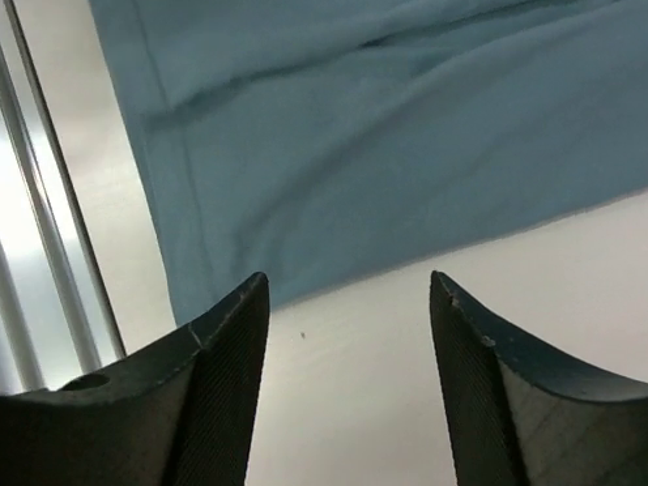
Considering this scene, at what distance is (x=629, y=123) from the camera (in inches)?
11.65

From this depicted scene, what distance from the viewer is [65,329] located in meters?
0.28

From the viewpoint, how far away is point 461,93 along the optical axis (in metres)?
0.29

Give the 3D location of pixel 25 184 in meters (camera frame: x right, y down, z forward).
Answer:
(-0.158, -0.031, 0.277)

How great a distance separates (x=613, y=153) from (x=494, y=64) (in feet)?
0.30

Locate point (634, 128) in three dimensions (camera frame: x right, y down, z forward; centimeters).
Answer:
(18.9, -7.0, 29.6)

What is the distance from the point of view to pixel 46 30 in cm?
28.2

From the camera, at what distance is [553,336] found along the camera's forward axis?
29.2cm

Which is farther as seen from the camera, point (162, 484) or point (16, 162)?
point (16, 162)

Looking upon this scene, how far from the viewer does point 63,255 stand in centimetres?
27.7

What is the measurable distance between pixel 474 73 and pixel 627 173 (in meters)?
0.11

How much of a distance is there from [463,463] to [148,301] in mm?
210

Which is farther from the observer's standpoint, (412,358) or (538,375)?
(412,358)

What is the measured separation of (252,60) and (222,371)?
8.72 inches

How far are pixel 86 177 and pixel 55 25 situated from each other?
0.09 metres

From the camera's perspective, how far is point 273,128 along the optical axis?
28.1 cm

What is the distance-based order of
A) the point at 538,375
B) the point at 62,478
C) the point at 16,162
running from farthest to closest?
the point at 16,162 → the point at 538,375 → the point at 62,478

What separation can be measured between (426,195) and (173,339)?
0.692 feet

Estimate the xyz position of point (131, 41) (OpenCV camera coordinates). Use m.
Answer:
(-0.107, -0.113, 0.284)

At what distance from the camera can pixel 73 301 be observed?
0.907ft

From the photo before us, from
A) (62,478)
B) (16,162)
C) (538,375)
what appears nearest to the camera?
(62,478)

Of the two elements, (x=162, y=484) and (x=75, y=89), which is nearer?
(x=162, y=484)

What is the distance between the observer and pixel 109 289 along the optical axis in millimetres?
278
